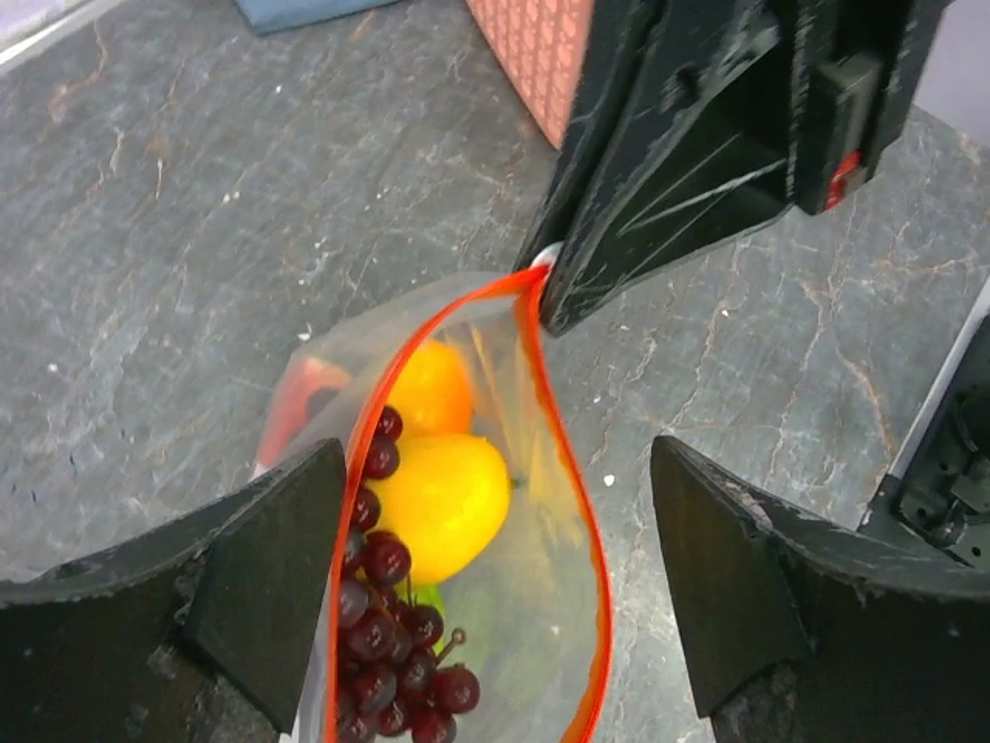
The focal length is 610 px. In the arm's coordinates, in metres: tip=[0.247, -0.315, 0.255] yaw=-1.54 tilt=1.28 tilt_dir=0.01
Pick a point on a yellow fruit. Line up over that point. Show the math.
Yellow fruit: pixel (441, 503)
Where the gripper would land: (476, 528)
Offset right in the image: about -0.016 m
Offset up in the image: about 0.008 m
Image right, in the arm's axes = (cos(yaw), sin(yaw)) = (cos(-1.54), sin(-1.54)) = (0.031, -1.000)
Image up, in the arm's axes = (-sin(yaw), cos(yaw)) = (1.000, 0.031)
Move = offset right * image right + offset up * image up = -0.016 * (0.031, -1.000) + 0.008 * (1.000, 0.031) = (0.008, 0.016) m
Goal = tip + move = (0.247, -0.315) + (0.008, 0.016) = (0.255, -0.299) m
Length of the move = sqrt(0.008^2 + 0.016^2) = 0.018 m
Lined up before moving (within 0.02 m)? 0.018 < 0.02, so yes
